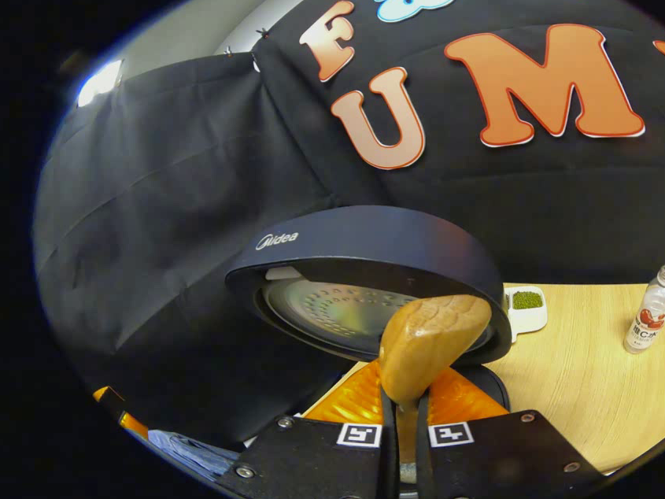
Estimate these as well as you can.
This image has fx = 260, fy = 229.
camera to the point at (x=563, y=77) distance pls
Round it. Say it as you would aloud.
Eight inches
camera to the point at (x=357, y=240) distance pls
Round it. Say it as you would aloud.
Four inches
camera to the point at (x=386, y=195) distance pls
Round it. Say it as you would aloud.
Twenty-nine inches
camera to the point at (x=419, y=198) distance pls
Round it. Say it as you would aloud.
Twenty-six inches
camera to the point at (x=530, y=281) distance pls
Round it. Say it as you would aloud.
Twenty-one inches
